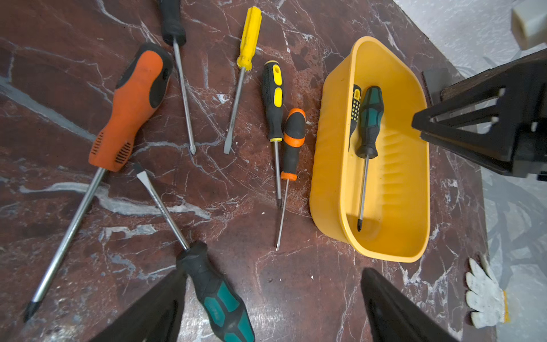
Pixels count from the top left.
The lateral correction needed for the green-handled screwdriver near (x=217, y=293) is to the left.
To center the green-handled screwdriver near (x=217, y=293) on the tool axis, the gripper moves 4.4cm left and 6.5cm down.
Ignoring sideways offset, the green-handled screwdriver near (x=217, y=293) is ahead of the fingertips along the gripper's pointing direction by 3.4cm.
